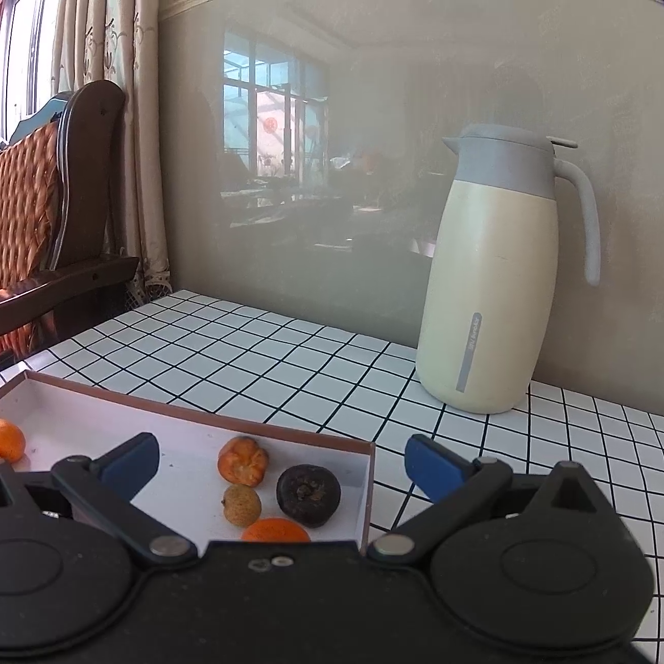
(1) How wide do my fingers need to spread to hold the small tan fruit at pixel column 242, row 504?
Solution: I'd say 1.0 in.
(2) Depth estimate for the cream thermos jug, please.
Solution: 11.3 in.
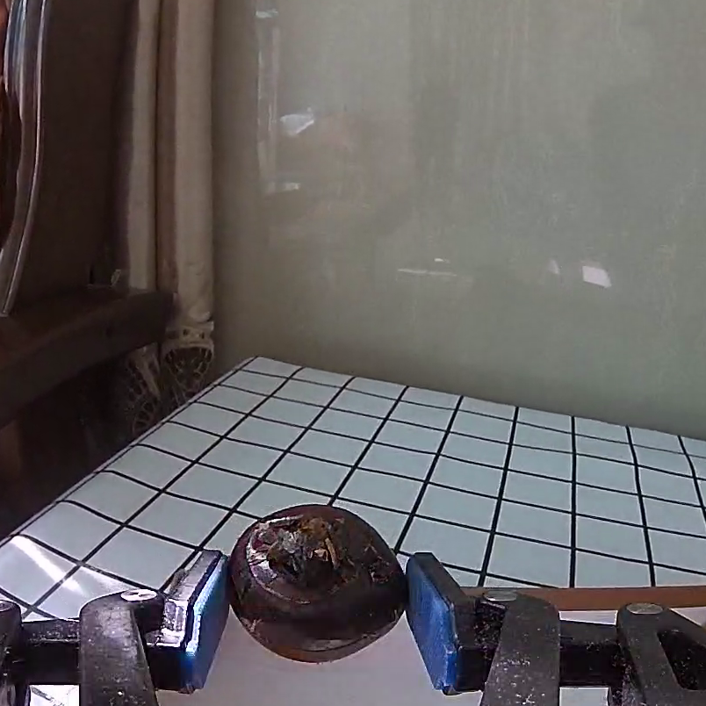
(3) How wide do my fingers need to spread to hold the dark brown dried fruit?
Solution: I'd say 1.5 in.
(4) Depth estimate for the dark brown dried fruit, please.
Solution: 5.3 in.
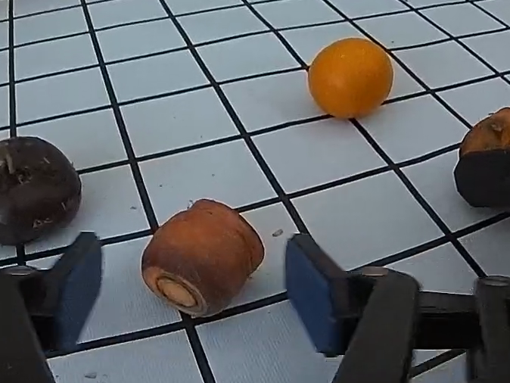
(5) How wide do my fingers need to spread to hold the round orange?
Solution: I'd say 1.4 in.
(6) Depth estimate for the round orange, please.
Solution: 8.7 in.
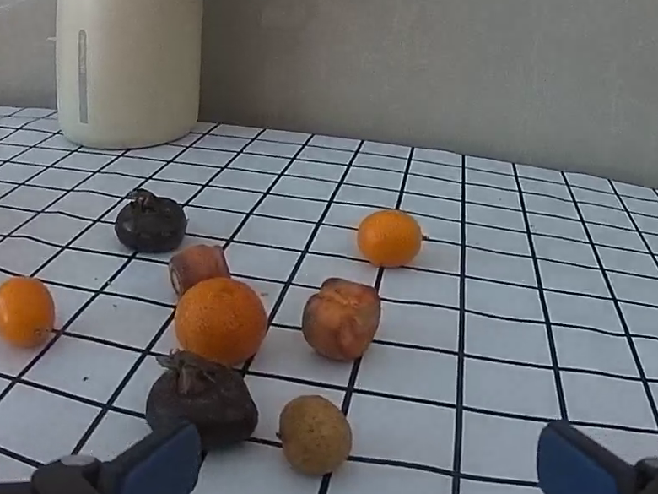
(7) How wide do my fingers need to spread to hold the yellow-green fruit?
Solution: I'd say 1.0 in.
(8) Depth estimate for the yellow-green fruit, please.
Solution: 8.3 in.
